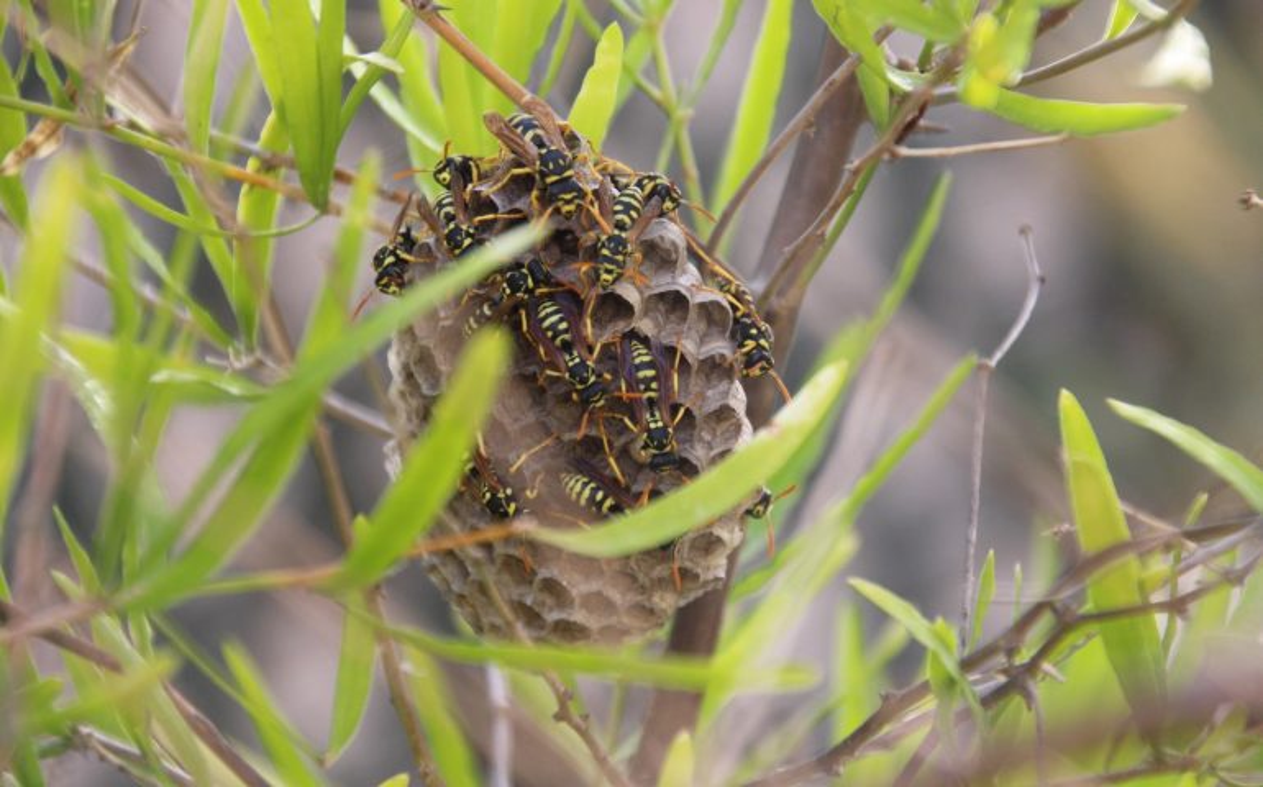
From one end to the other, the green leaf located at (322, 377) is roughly 0.047 m.
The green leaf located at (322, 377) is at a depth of 0.188 m.
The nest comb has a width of 0.043 m.
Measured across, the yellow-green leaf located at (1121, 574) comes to 0.006 m.
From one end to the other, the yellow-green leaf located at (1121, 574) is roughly 0.036 m.
